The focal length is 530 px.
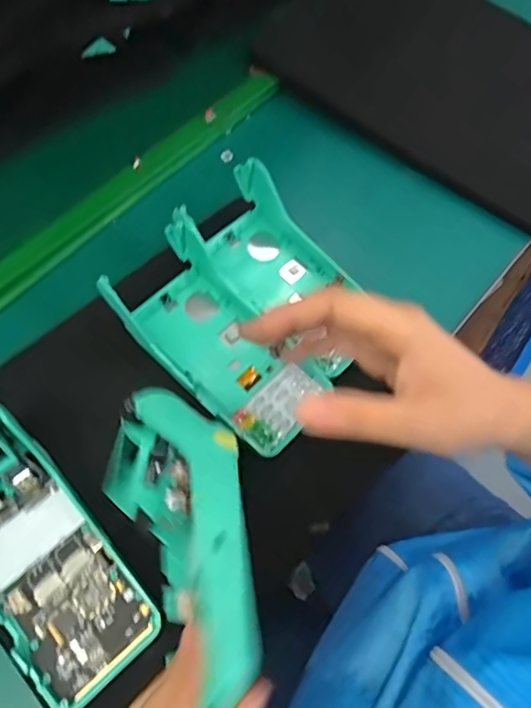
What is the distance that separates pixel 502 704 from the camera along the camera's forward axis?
8.96 inches

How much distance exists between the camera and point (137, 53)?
0.515m

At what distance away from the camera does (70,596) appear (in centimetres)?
32.1

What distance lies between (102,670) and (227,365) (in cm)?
20.6

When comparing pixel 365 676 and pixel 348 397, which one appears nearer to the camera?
pixel 348 397

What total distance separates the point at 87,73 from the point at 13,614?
0.462 m

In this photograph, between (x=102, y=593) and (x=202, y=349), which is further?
(x=202, y=349)

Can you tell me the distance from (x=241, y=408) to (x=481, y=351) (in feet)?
3.197

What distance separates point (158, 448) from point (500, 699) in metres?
0.200

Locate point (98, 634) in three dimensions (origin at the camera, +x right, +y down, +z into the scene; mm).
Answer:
(-98, 165, 312)

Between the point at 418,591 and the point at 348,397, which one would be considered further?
the point at 418,591

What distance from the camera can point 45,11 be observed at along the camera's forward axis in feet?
1.582

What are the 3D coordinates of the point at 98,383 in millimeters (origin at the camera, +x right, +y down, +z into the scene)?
(-145, 26, 464)

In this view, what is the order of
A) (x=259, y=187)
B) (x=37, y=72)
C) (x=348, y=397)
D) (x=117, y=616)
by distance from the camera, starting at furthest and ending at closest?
(x=37, y=72) > (x=259, y=187) > (x=117, y=616) > (x=348, y=397)

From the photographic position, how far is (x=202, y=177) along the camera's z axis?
19.50 inches

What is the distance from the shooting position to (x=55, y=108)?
0.510 meters

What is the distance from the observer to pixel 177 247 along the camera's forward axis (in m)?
0.403

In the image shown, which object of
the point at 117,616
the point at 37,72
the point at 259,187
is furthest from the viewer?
the point at 37,72

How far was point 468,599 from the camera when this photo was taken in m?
0.352

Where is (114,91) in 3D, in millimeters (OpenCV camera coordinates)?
(-148, -256, 521)

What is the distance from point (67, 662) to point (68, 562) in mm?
54

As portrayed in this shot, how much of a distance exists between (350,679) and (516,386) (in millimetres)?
224

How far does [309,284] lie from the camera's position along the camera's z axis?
1.418 feet
